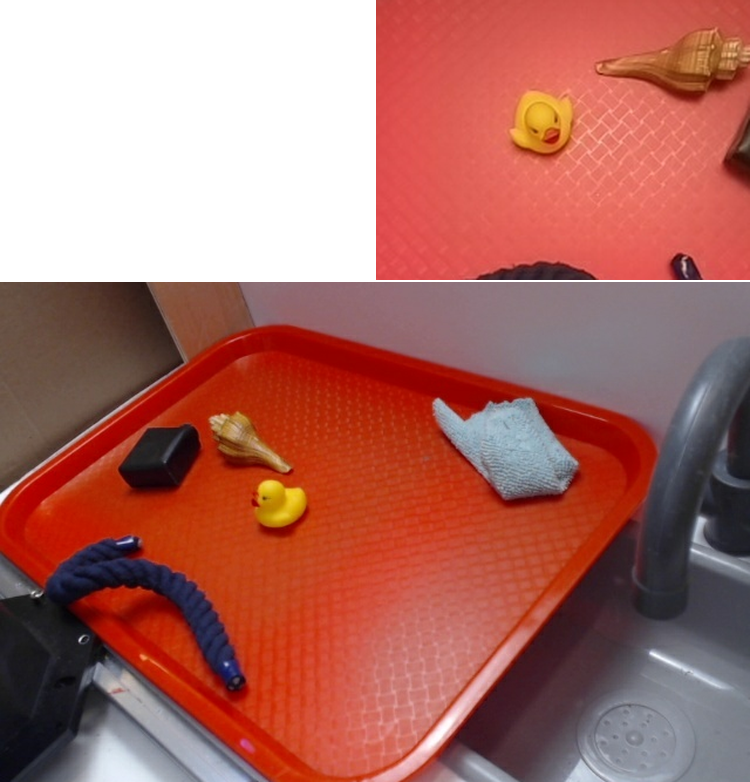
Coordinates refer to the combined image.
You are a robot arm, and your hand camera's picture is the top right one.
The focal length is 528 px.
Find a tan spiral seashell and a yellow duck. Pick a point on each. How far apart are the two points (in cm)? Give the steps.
Tan spiral seashell: at (686, 61), depth ≈ 27.4 cm
Yellow duck: at (540, 120), depth ≈ 27.4 cm
Difference in the image plane ≈ 8.3 cm
Depth difference = 27.4 − 27.4 = 0.0 cm
Distance = √(difference in the image plane² + depth difference²) = √(8.3² + 0.0²) = 8.3 cm
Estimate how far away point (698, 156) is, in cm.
29.1
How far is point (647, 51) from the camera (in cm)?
29.7
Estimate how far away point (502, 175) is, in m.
0.29
